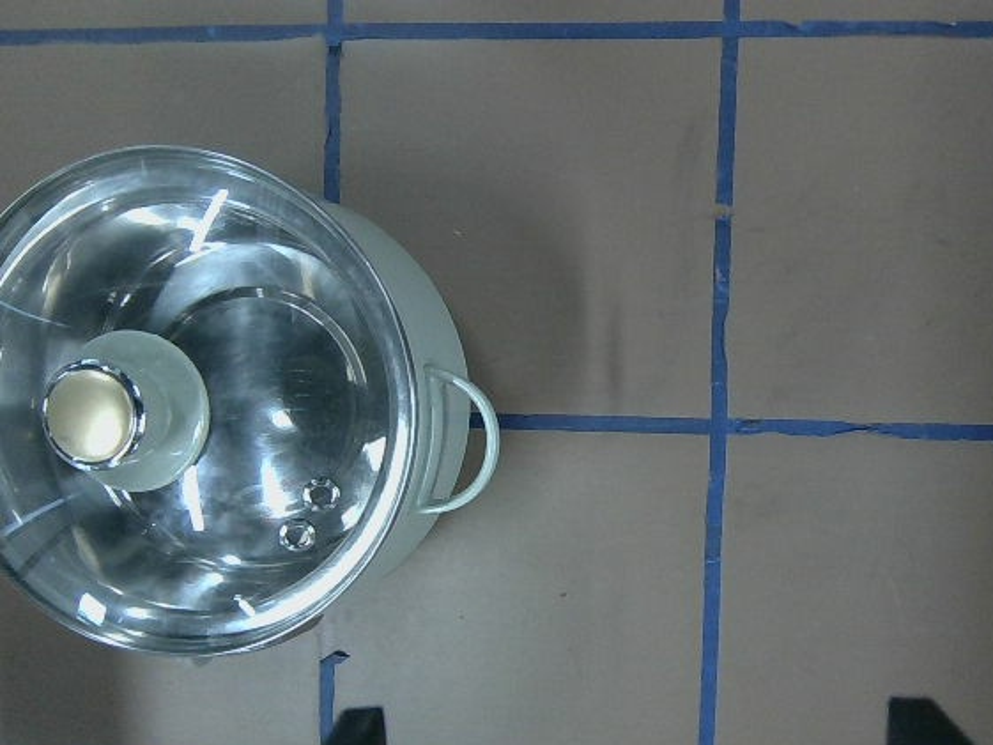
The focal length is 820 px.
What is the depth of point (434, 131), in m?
0.507
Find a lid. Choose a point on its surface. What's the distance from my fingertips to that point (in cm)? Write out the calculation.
Where the fingertips would meet: at (630, 721), depth ≈ 16.0 cm
Lid: at (183, 246), depth ≈ 44.1 cm
Ahead = object depth − fingertip depth = 44.1 − 16.0 = 28.1 cm
Right of the fingertips ≈ -21.9 cm
Down from the fingertips ≈ -15.3 cm
Straight-line distance = √(ahead² + right² + down²) = √(28.1² + (-21.9)² + (-15.3)²) = 38.8 cm
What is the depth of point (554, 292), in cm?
50.9
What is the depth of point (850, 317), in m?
0.499
